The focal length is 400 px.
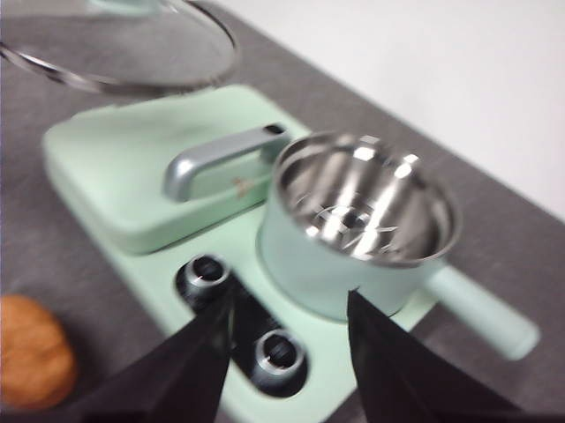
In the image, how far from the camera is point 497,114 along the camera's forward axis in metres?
0.641

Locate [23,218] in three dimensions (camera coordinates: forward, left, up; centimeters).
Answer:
(40.2, 26.8, -0.8)

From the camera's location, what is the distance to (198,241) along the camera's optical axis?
358mm

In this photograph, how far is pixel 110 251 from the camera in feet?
1.117

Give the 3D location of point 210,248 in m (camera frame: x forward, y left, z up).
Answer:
(0.356, 0.071, -0.035)

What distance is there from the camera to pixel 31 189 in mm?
431

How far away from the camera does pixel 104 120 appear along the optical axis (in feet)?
1.338

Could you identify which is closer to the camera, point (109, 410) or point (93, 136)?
point (109, 410)

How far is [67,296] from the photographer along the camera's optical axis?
1.164ft

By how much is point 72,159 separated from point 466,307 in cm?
35.3

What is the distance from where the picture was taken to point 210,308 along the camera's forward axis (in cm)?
10.9

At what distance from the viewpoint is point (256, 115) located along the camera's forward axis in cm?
47.2

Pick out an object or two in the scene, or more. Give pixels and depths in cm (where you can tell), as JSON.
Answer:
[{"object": "lid", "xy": [119, 45]}, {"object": "potato", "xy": [31, 363], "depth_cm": 27.0}]

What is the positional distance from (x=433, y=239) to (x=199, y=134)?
256 mm

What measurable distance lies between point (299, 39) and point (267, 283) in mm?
670

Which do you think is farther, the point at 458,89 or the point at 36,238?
the point at 458,89

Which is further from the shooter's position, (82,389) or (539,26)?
(539,26)

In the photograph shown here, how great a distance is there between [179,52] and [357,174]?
0.192m
